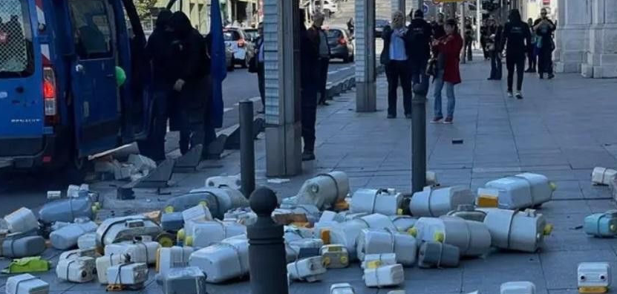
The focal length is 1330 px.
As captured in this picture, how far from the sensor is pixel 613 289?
7.65 m

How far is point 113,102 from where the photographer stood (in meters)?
15.2

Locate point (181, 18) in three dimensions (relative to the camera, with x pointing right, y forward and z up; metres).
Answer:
(-1.52, 15.91, 1.54)

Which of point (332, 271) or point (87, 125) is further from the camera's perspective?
point (87, 125)

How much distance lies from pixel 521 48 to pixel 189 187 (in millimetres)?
14242

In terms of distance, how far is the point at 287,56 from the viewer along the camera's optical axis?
46.0 ft

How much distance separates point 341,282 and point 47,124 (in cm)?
600

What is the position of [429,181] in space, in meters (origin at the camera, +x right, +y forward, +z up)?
(1.08, 11.85, -0.31)

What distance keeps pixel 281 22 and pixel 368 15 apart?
10525 mm

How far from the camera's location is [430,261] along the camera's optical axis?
28.0 feet

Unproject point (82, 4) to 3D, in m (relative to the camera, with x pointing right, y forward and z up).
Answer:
(-2.48, 14.55, 1.56)

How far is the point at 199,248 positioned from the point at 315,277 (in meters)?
1.03

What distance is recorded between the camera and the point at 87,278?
8585mm

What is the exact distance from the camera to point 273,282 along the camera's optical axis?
550 cm

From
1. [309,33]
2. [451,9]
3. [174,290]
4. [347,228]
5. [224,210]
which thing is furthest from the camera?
[451,9]

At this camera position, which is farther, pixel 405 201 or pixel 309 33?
pixel 309 33

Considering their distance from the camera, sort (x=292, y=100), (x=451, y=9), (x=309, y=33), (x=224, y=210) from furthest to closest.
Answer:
(x=451, y=9) → (x=309, y=33) → (x=292, y=100) → (x=224, y=210)

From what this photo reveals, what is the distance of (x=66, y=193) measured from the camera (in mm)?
13296

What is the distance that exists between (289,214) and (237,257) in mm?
1646

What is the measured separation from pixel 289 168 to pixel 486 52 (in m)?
33.2

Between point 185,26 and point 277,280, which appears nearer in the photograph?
point 277,280

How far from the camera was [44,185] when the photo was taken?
14307 mm

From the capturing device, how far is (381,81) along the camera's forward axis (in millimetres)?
36469
